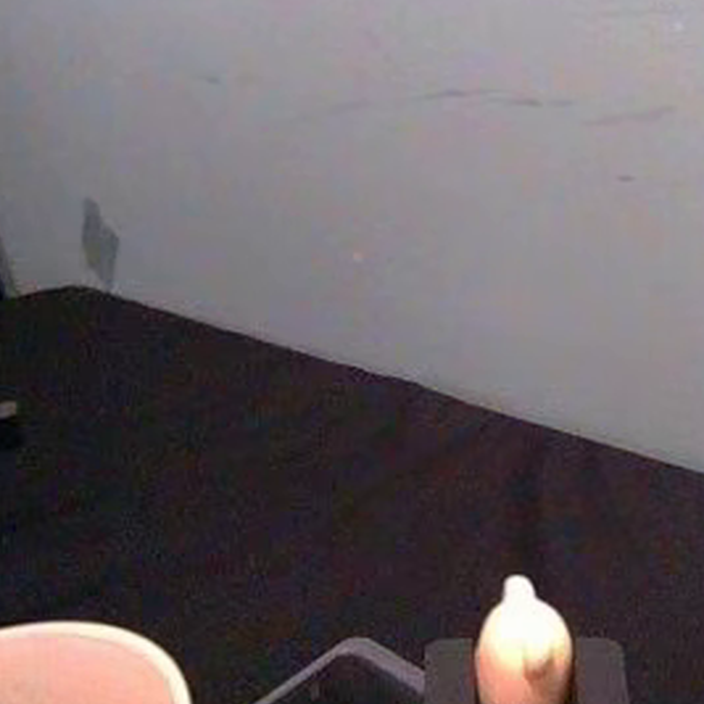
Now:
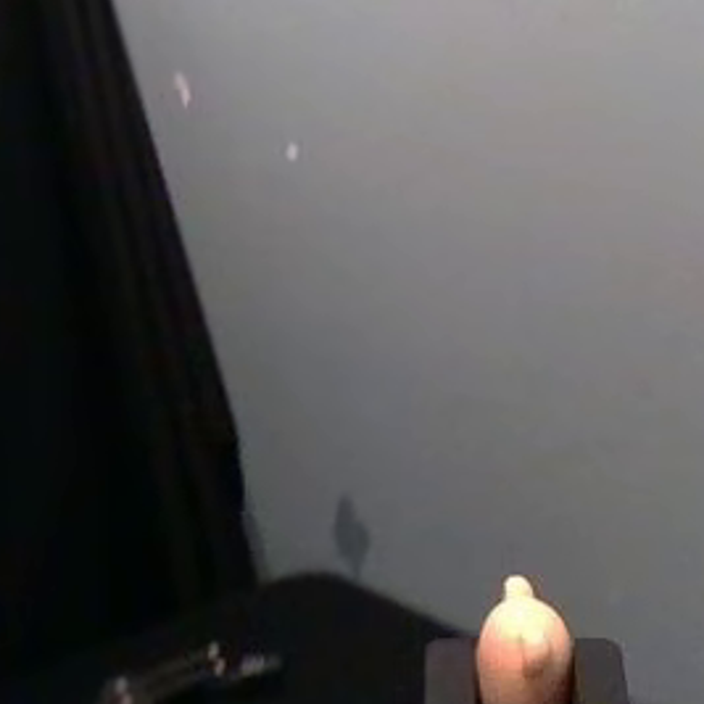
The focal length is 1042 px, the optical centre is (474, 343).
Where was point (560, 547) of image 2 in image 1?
[304, 220]
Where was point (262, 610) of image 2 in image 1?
[8, 321]
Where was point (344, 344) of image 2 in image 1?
[77, 29]
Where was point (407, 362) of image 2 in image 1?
[143, 41]
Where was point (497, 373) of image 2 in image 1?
[234, 41]
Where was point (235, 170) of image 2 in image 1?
out of view
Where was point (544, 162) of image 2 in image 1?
out of view
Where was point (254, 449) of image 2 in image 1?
out of view
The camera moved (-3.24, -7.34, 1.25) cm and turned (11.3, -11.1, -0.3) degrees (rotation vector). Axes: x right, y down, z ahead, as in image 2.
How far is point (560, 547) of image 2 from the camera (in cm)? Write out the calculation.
Same point in image 1: (304, 220)
Lens distortion: small
Corrected for the turn = (304, 220) rotated by (-11.3, 11.1, 0.3) degrees = (508, 427)
Shift in y = 427 - 547 = -120 px
Pixels from centre = 427 - 343 = 84 px
Depth = (focal length * move down - pixels from centre * move ahead) / shift = (1042 * (-7.34) - 84 * 1.25) / (-120) = (-7648.28 - 105) / (-120) = -7753.28 / (-120) = 64.6 cm
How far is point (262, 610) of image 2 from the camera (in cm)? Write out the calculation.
Same point in image 1: (8, 321)
Lens distortion: small
Corrected for the turn = (8, 321) rotated by (-11.3, 11.1, 0.3) degrees = (229, 522)
Shift in y = 522 - 610 = -88 px
Pixels from centre = 522 - 343 = 179 px
Depth = (focal length * move down - pixels from centre * move ahead) / shift = (1042 * (-7.34) - 179 * 1.25) / (-88) = (-7648.28 - 223.75) / (-88) = -7872.03 / (-88) = 89.5 cm
